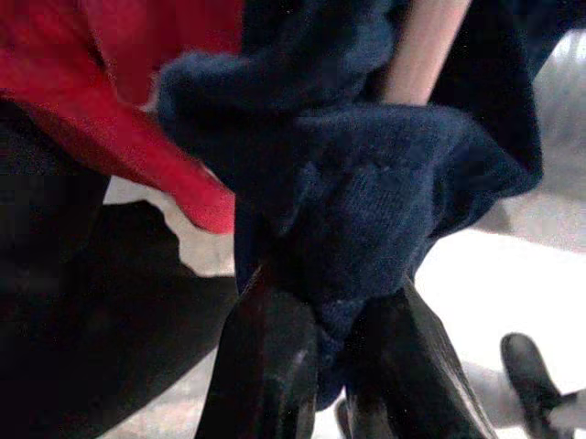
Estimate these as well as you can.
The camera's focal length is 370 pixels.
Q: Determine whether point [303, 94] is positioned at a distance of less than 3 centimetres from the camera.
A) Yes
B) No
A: B
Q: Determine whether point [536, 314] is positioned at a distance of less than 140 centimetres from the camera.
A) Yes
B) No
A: A
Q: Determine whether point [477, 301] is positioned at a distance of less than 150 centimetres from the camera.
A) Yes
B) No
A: A
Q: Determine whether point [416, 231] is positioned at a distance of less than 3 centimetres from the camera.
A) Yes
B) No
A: B
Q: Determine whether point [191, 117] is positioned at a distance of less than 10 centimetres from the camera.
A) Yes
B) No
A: A
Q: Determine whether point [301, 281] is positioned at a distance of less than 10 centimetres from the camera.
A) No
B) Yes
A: B
